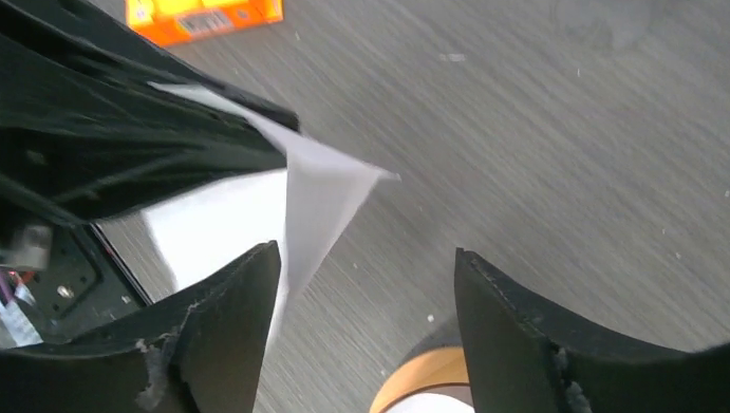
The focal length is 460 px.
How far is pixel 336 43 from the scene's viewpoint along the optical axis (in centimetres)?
45.7

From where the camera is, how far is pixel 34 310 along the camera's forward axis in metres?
0.47

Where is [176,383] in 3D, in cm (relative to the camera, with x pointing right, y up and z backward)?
(-3.1, -2.9, -7.6)

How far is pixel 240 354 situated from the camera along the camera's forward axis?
11.0cm

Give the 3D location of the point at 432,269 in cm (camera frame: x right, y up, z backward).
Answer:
(5.9, -5.6, -40.1)

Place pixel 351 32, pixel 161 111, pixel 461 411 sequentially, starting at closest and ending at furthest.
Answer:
pixel 161 111, pixel 461 411, pixel 351 32

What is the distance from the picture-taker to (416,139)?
16.67 inches

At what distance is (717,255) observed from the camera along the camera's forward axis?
1.165ft

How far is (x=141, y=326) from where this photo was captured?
0.08 meters

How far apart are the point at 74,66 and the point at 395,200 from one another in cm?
31.6

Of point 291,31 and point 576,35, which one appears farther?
point 291,31

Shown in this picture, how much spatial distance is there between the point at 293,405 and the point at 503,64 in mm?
363

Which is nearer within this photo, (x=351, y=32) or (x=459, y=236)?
(x=459, y=236)

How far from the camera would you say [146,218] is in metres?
0.47

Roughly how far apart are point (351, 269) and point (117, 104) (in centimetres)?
30.8

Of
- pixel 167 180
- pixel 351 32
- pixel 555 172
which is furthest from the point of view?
pixel 351 32

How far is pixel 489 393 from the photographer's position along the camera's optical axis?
0.348ft

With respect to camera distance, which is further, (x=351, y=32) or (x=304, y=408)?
(x=351, y=32)

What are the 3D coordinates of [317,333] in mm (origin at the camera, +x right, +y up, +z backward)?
(-43, -114, -414)

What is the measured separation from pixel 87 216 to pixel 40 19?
70 mm

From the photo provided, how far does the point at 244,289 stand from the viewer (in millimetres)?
114

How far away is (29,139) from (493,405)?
142 mm
